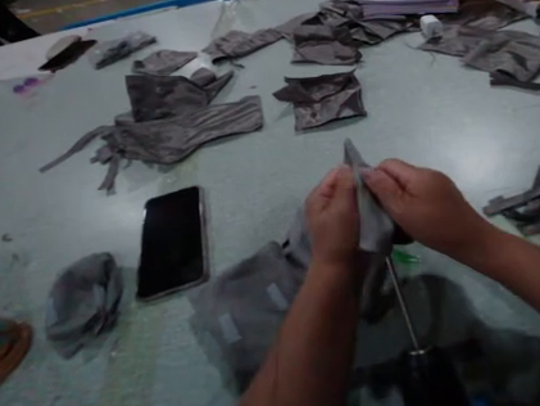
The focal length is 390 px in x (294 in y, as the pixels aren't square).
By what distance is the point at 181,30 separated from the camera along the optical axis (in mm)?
959

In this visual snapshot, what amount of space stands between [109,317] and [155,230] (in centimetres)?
11.3

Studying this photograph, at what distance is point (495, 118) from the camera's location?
482 mm

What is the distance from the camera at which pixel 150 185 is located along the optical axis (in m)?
0.63

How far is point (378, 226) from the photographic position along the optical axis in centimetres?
32.1

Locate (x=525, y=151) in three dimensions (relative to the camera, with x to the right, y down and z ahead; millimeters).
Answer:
(310, -71, 446)

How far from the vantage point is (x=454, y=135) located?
0.49 m

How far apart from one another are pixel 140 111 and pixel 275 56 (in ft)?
0.97

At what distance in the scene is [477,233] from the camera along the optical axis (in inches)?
11.25

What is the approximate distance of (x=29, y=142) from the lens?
2.635ft

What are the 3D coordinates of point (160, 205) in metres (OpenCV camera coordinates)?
(-0.140, -0.002, 0.577)

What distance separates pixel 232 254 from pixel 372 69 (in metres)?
0.43

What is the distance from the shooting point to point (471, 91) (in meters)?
0.52

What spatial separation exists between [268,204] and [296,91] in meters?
0.24

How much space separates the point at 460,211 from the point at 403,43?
534 millimetres

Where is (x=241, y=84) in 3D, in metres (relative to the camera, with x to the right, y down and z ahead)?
(-0.060, -0.282, 0.715)

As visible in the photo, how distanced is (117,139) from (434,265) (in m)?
0.50

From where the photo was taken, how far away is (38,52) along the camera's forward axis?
3.798 feet
